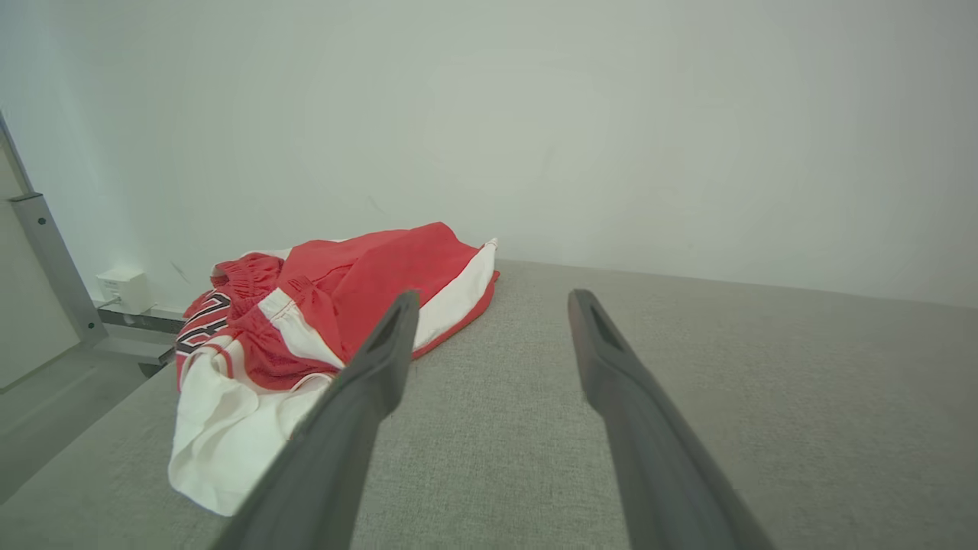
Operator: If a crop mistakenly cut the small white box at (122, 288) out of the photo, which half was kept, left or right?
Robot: right
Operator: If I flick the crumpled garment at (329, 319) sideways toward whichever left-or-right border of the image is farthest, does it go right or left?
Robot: right
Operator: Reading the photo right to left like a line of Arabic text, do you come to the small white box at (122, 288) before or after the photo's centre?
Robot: after
